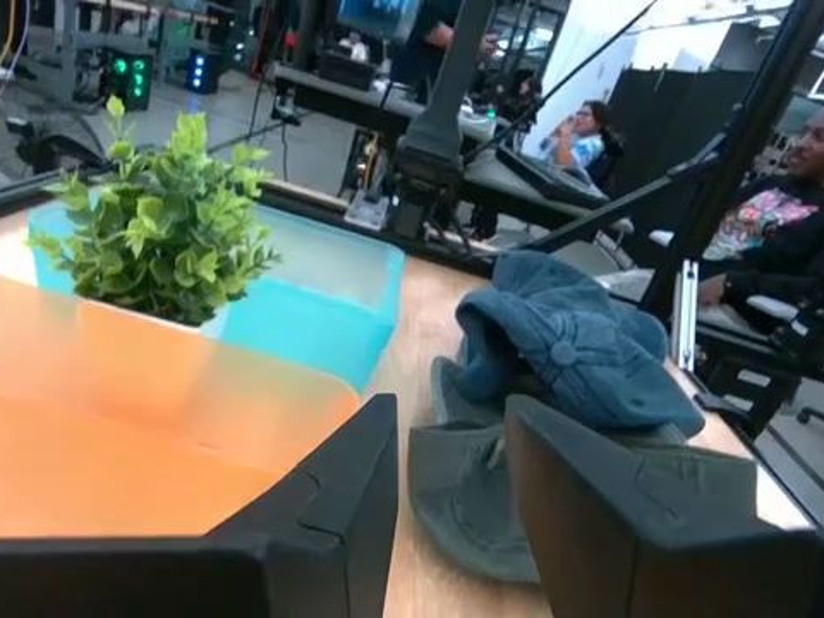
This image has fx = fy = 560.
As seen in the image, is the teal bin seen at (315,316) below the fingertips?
No.
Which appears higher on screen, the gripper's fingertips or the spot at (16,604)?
The gripper's fingertips are higher in the camera image.
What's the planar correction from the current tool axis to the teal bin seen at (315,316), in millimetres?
The gripper should go 61 millimetres left and 67 millimetres down.
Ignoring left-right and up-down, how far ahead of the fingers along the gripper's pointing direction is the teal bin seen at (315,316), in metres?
Estimated 0.236 metres.
